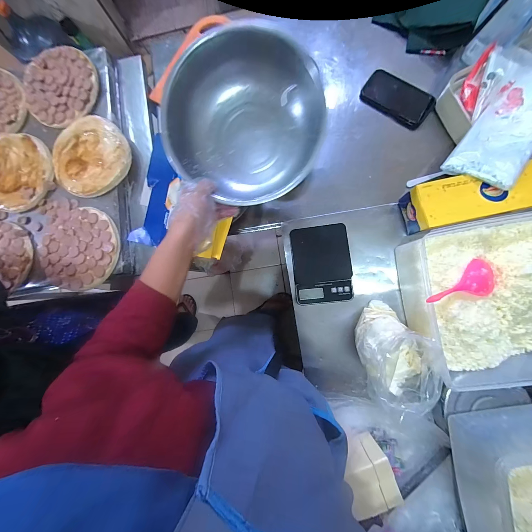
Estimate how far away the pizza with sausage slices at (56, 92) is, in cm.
57.4
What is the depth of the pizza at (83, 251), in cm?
54.9
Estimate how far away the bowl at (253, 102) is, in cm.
40.0
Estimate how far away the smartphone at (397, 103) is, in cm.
58.4
